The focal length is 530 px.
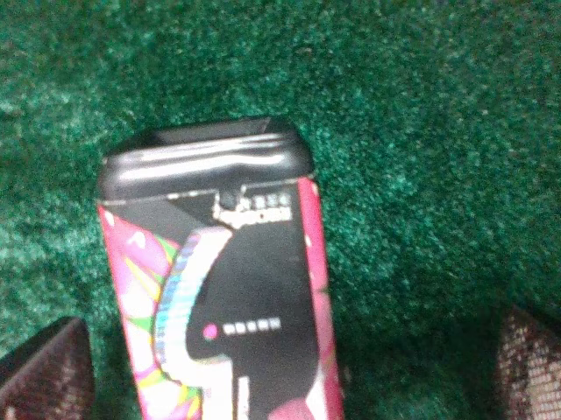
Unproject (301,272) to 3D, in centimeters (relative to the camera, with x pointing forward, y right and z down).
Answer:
(10.0, 0.4, 1.1)

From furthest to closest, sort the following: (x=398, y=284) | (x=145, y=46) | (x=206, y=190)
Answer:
(x=398, y=284) > (x=145, y=46) > (x=206, y=190)

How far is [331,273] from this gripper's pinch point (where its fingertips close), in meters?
0.031

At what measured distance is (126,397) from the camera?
0.152 m

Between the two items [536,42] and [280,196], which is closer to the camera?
[280,196]

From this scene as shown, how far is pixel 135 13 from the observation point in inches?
4.94

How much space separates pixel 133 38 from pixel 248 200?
0.058 m

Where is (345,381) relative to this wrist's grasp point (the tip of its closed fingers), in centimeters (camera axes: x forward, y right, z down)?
(3.5, 1.5, 1.8)

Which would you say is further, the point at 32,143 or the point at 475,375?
the point at 475,375

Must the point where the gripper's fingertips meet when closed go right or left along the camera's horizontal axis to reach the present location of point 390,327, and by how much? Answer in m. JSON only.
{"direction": "right", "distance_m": 0.027}

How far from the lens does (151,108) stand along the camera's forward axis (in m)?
0.131

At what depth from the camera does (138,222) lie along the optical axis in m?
0.095

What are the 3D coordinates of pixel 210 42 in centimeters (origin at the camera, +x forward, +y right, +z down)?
(12.8, -1.6, -4.1)

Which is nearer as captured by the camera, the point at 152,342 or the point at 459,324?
the point at 152,342

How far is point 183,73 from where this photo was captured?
0.129 metres

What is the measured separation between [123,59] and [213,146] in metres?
0.049

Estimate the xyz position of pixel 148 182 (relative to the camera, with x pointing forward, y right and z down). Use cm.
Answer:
(9.4, -2.3, -0.5)

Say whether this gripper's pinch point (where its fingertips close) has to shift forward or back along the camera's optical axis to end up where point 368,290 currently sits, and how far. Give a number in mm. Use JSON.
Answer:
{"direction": "forward", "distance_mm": 28}

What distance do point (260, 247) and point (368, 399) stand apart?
82 mm

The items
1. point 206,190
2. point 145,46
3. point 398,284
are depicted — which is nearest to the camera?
point 206,190

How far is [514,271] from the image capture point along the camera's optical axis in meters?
0.149

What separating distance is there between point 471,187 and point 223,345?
8.0 centimetres

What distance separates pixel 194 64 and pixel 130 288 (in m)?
0.059

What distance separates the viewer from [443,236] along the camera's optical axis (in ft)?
0.475

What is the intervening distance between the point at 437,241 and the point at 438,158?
0.075 feet

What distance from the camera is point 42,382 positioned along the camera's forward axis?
0.312 feet

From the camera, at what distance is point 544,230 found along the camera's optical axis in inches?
5.77
